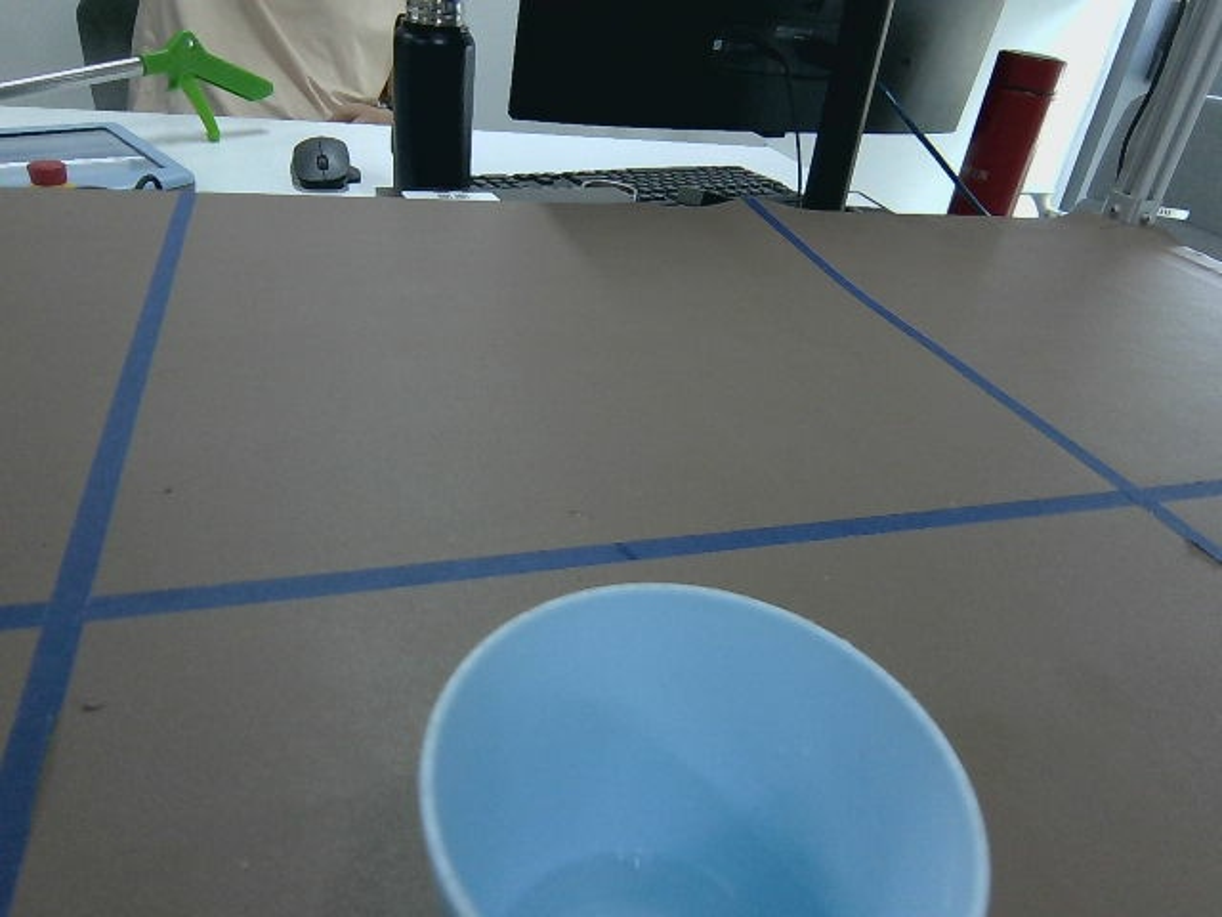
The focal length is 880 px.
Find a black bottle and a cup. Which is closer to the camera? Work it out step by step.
Black bottle: pixel (434, 46), depth ≈ 73.9 cm
Cup: pixel (659, 749), depth ≈ 16.7 cm
Compare the depths: 16.7 < 73.9
Answer: cup
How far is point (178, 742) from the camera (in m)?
0.21
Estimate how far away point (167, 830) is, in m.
0.20
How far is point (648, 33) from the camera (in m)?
0.72
